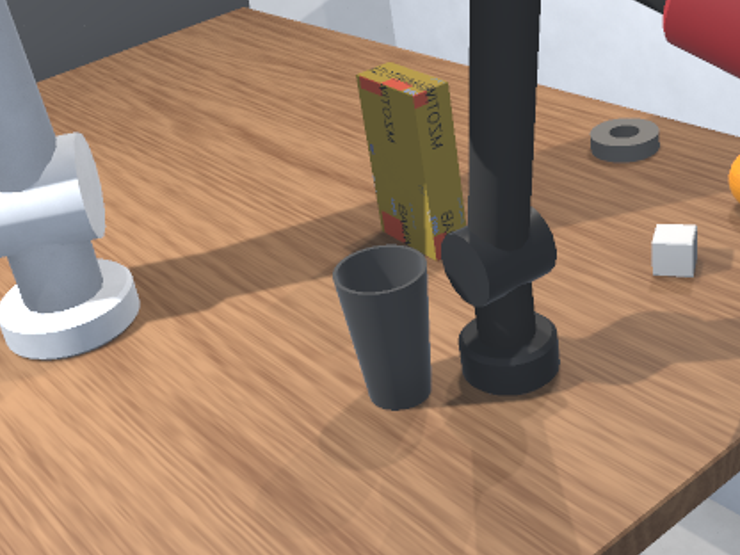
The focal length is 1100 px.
Question: Distance from camera: which is greater, the cup at 388,322 or the cube at 675,249? Reply in plain English.
Answer: The cube is the more distant one.

Question: What's the distance from my viewpoint to pixel 456,96 (cm)? Reply in plain English.
Answer: It's 136.7 centimetres away.

Question: Depth estimate for the box at 411,155, please. Use cm. Reply in plain English.
Answer: Maybe 98.6 centimetres.

Question: Distance from pixel 655,426 to the cube at 675,249 (cm)? Reply in plain English.
Answer: ~20.1 centimetres

